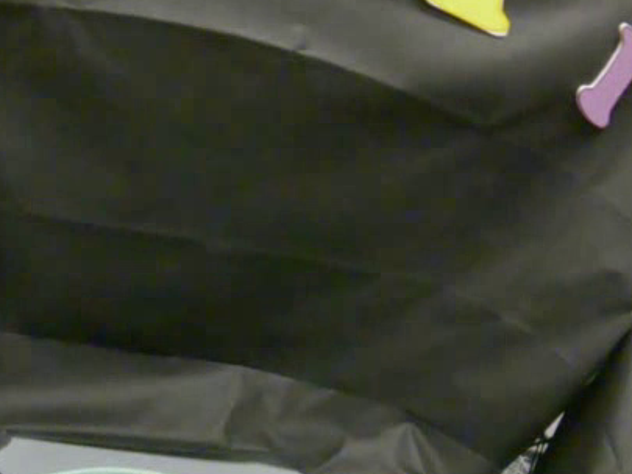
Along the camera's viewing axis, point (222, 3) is 53 cm out.
